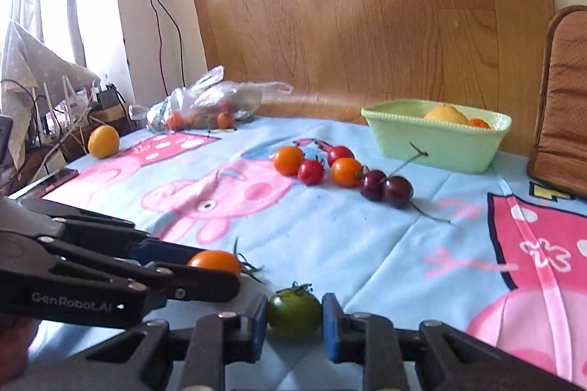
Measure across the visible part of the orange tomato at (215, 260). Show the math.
Actual span ≈ 3.0 cm
Endpoints: (194, 256), (242, 266)
Span in the image = √((242 - 194)² + (266 - 256)²) = 49 px
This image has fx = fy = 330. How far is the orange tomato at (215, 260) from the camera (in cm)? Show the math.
Depth = focal length × actual span / span in the image = 330 × 3.0 / 49 = 20.2 cm
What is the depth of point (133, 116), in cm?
64.1
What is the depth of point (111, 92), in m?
0.73
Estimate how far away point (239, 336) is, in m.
0.10
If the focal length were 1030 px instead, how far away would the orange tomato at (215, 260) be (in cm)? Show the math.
Depth = focal length × actual span / span in the image = 1030 × 3.0 / 49 = 63.1 cm
